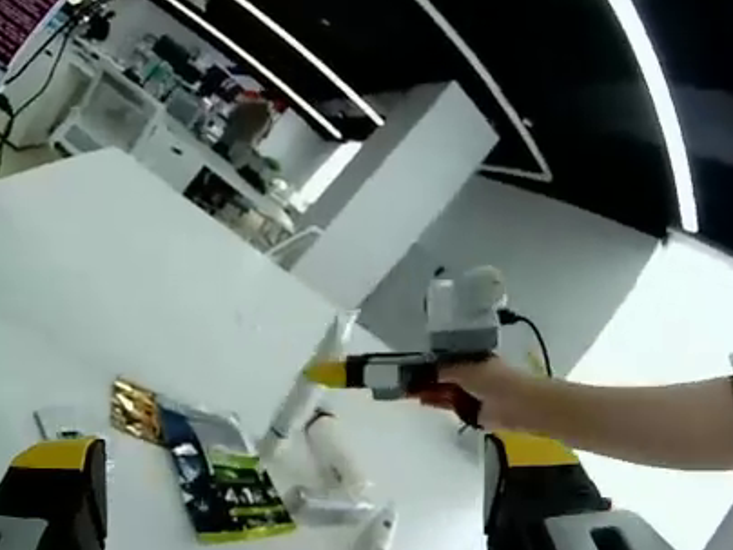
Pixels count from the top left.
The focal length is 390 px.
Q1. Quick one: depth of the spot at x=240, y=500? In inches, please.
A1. Approximately 11.6 in.

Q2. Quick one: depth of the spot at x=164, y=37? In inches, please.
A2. Approximately 167.4 in.

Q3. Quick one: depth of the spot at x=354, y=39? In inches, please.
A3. Approximately 141.7 in.

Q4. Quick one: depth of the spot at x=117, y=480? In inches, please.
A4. Approximately 8.3 in.

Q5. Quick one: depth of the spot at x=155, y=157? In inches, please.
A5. Approximately 81.3 in.

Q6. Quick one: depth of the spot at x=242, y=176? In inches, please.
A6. Approximately 123.5 in.

